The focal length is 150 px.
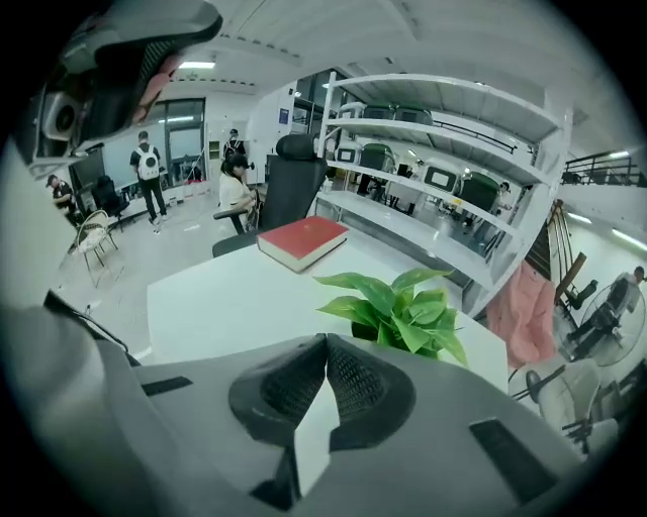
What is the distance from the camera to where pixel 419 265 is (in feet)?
5.569

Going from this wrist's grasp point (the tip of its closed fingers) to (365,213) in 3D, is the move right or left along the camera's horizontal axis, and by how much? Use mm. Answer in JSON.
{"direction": "right", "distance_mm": 374}

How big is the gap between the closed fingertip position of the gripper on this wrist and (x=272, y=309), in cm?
22.3

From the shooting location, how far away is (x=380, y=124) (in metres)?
0.933

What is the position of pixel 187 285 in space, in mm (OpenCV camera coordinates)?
(-344, 62, 294)

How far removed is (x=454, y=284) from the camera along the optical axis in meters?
1.454

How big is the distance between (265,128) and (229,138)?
1256 millimetres

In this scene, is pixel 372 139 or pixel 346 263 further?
pixel 372 139

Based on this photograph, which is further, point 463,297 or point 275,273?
point 463,297

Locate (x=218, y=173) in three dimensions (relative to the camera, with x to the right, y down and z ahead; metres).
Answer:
(-2.520, -2.022, 2.810)

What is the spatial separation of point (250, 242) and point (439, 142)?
5.506ft

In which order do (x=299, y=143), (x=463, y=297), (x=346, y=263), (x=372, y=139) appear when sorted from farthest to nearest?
(x=372, y=139), (x=463, y=297), (x=299, y=143), (x=346, y=263)

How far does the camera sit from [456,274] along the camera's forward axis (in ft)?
4.775

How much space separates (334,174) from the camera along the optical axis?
539.1cm

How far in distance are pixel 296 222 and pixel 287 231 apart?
0.249 feet

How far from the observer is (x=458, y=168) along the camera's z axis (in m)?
0.823

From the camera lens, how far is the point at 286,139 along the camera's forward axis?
31.48 inches

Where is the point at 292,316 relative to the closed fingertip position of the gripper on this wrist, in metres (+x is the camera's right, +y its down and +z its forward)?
(-0.063, 0.061, 0.185)

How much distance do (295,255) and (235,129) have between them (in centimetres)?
388.5

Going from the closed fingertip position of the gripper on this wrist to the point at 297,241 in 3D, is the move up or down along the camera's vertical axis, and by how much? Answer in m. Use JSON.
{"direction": "up", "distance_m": 0.105}

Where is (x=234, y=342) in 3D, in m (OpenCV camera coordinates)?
(-0.166, 0.147, 0.226)

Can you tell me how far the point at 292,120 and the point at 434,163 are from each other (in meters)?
4.908

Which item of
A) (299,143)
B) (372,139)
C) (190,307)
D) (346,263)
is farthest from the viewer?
(372,139)

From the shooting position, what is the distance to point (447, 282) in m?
1.466

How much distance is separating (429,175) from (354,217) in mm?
1322

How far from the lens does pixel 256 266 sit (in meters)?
0.392

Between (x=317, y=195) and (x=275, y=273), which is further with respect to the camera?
(x=317, y=195)
